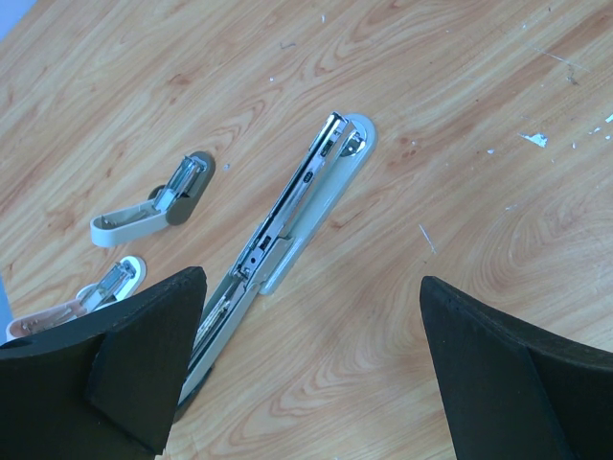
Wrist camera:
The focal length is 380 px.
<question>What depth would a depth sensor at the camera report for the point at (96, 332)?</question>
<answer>Around 3.2 in.</answer>
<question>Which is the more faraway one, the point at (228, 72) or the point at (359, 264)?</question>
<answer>The point at (228, 72).</answer>
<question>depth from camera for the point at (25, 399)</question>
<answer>Around 2.3 in.</answer>
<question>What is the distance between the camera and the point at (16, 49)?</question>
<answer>Around 17.5 in.</answer>
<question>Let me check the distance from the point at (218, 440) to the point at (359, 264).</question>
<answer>Around 7.0 in.</answer>
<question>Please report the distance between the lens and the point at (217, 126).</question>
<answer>Around 12.9 in.</answer>
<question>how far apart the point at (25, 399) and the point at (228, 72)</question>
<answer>Around 12.7 in.</answer>
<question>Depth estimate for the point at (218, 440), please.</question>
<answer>Around 11.4 in.</answer>
